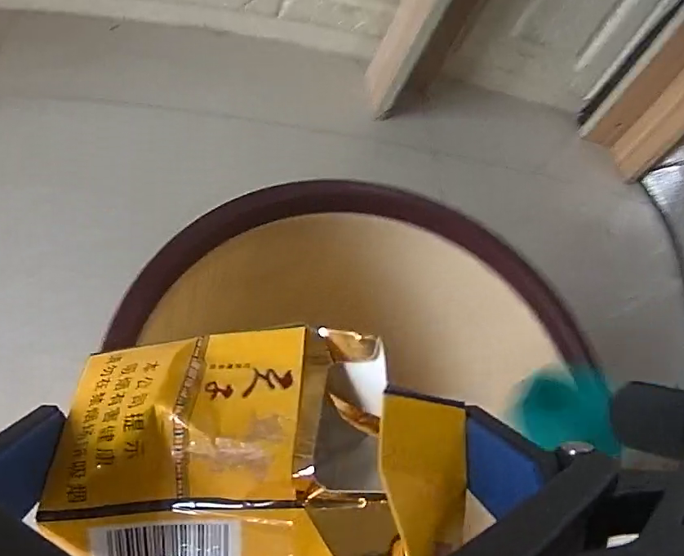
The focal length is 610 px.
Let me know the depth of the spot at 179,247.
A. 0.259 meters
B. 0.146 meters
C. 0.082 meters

A

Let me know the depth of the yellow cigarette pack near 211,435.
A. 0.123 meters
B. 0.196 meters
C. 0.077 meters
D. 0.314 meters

A

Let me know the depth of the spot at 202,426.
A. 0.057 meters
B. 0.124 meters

B

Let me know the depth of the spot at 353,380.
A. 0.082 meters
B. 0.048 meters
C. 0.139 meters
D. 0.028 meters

C

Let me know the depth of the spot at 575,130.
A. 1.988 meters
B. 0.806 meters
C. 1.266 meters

C

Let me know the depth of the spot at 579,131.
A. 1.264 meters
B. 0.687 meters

A

